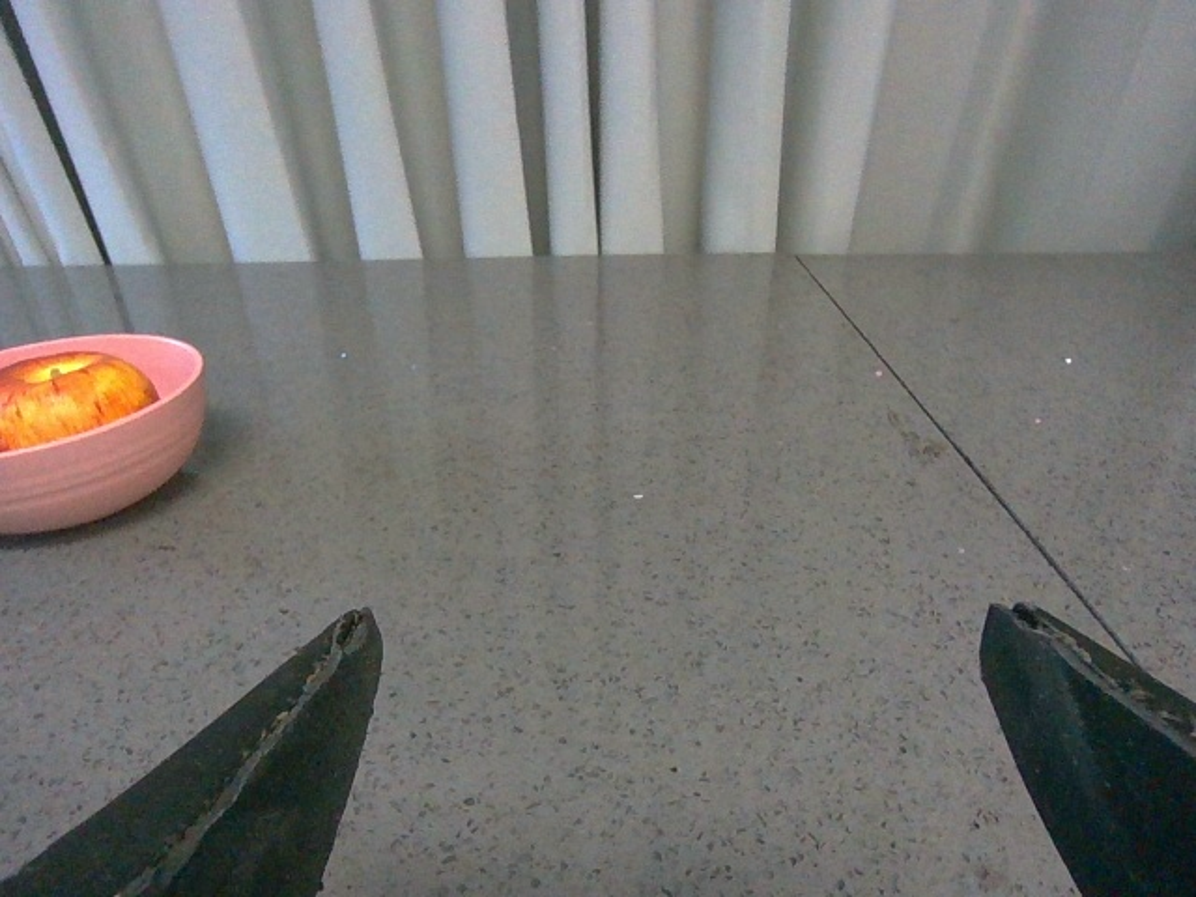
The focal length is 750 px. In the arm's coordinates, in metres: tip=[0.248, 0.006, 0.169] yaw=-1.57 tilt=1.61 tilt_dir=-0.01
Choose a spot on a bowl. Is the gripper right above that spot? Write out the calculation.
Bowl: pixel (94, 469)
Spot straight below the gripper: below the picture
Offset right in the picture ≈ -0.211 m
Offset up in the picture ≈ 0.179 m
Picture right, in the arm's axes = (cos(yaw), sin(yaw)) = (cos(-1.57), sin(-1.57)) = (0.001, -1.000)
Picture up, in the arm's axes = (-sin(yaw), cos(yaw)) = (1.000, 0.001)
Move = offset right × picture right + offset up × picture up = -0.211 × (0.001, -1.000) + 0.179 × (1.000, 0.001) = (0.179, 0.211) m
Goal = tip + move = (0.248, 0.006) + (0.179, 0.211) = (0.427, 0.217) m
Length of the move = √(0.179² + 0.211²) = 0.277 m
Lined up (within 0.02 m)? 0.277 ≥ 0.02, so no
